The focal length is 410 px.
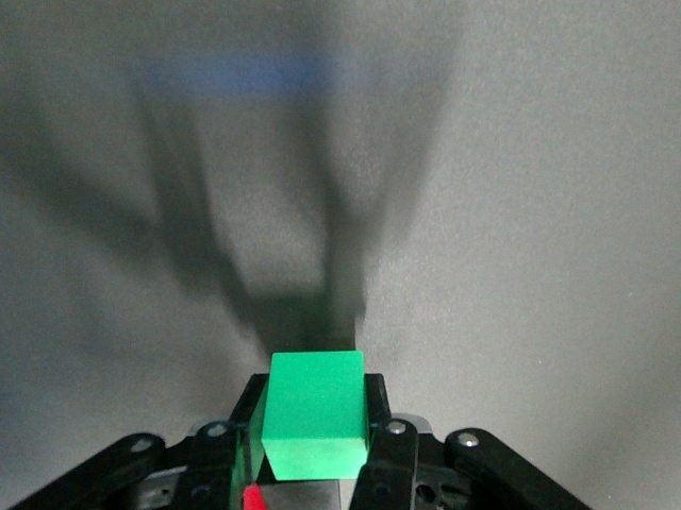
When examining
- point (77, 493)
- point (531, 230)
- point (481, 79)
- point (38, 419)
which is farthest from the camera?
point (38, 419)

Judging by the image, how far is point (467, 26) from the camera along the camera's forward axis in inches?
4.18

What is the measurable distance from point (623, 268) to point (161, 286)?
0.175m

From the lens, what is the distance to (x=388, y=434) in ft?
0.375

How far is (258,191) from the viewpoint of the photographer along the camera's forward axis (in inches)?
5.13

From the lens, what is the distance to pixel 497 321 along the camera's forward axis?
172 millimetres

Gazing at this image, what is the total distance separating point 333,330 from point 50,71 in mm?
124

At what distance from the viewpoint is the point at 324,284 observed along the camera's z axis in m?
0.154

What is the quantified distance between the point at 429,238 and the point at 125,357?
0.434 feet

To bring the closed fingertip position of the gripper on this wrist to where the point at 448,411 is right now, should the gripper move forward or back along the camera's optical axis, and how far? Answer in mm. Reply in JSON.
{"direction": "forward", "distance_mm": 43}

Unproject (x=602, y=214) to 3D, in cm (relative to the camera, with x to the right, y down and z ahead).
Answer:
(9.1, -1.6, 14.3)

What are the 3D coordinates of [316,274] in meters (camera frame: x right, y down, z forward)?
(-0.010, 0.006, 0.152)

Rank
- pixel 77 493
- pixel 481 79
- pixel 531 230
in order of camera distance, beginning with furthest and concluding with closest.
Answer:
pixel 531 230
pixel 481 79
pixel 77 493

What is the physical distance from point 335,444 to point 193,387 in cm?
8.6

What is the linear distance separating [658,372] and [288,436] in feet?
0.610

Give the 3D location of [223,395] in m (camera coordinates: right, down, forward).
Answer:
(-0.055, 0.063, 0.189)

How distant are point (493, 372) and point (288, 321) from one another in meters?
0.099

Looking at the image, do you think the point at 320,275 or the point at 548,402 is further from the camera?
the point at 548,402

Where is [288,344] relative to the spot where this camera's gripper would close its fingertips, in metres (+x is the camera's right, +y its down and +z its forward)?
(-0.013, -0.027, 0.008)

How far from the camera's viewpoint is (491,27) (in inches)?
4.20

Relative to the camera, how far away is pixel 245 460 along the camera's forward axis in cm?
12.2

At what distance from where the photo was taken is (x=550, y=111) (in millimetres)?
121

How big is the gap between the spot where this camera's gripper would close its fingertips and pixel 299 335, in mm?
33

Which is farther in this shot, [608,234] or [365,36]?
[608,234]

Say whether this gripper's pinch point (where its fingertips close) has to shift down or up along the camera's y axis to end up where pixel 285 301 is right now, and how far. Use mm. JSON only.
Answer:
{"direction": "up", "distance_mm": 46}

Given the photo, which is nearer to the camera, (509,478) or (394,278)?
(509,478)

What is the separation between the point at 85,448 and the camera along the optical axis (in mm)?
206
